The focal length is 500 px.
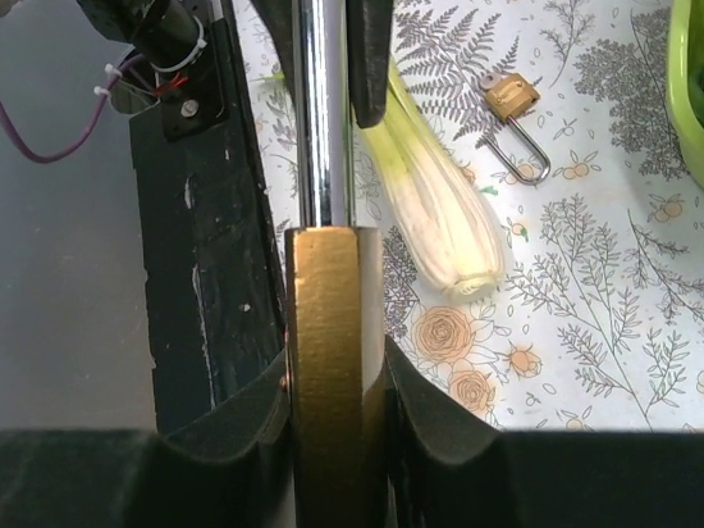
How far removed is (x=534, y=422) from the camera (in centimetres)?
30.5

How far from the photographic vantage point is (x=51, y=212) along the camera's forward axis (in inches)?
20.63

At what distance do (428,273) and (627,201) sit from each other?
0.459 ft

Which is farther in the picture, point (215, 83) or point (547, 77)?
point (215, 83)

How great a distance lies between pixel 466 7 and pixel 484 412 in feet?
1.05

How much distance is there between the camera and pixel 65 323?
468 millimetres

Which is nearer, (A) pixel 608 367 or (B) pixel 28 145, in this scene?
(A) pixel 608 367

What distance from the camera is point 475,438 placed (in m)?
0.07

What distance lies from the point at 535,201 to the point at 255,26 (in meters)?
0.33

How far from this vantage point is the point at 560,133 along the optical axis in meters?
0.36

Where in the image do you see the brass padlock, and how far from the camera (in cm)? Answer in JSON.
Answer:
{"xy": [334, 350], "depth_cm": 8.1}

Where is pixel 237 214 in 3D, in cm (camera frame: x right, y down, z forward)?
(-9.9, -4.2, 43.6)

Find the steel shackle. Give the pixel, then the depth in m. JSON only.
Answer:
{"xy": [320, 108], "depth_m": 0.093}

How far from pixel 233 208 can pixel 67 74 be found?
32.6 centimetres

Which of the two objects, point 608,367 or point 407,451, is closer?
point 407,451

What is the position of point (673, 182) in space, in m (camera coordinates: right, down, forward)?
(0.205, -0.052, 0.320)

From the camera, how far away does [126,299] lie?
0.45 metres

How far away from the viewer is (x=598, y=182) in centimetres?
33.7

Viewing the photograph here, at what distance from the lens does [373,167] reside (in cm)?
40.0
